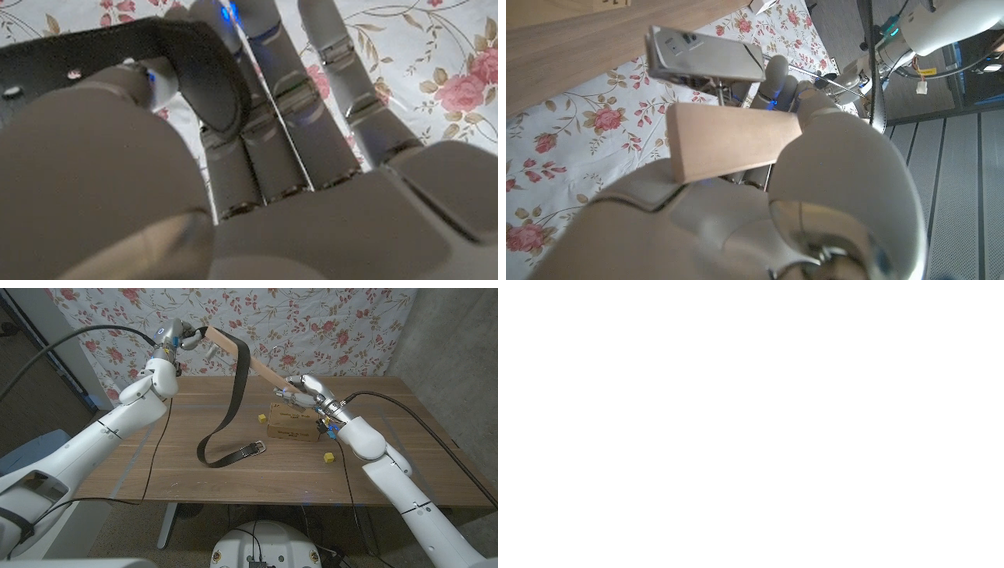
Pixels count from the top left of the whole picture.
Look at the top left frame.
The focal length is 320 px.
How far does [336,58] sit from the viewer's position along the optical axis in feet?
0.409

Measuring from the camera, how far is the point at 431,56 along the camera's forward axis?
414 mm

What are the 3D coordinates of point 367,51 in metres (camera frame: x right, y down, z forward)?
(0.161, -0.110, 0.421)

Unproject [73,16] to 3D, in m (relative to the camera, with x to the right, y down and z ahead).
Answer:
(-0.247, -0.161, 0.442)

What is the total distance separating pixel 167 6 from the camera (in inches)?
16.65

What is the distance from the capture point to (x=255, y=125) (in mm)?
113

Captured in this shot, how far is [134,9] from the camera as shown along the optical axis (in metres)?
0.429

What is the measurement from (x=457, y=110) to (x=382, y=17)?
16.6cm

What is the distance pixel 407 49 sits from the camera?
16.30 inches

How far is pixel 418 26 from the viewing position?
1.319ft

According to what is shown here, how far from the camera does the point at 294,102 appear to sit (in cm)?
11.0

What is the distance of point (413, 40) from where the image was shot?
409 mm

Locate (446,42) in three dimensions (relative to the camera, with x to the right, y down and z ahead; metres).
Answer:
(0.259, -0.119, 0.406)
